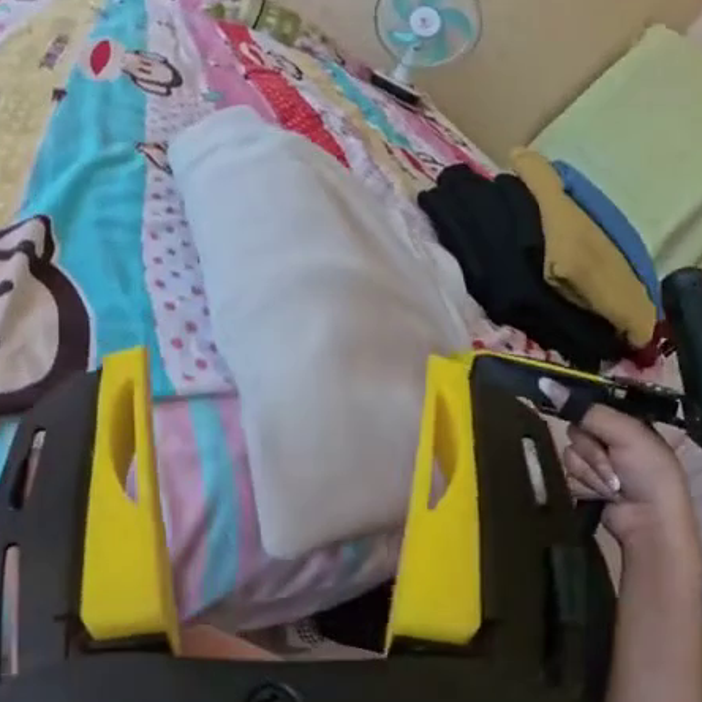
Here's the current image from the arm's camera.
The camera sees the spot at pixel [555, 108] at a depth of 233 centimetres.
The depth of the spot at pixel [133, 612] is 6 centimetres.
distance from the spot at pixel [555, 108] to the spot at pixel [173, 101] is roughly 254 centimetres
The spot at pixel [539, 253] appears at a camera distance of 67 centimetres.
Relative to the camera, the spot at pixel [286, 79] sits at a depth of 102 centimetres.
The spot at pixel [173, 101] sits 61 centimetres from the camera.
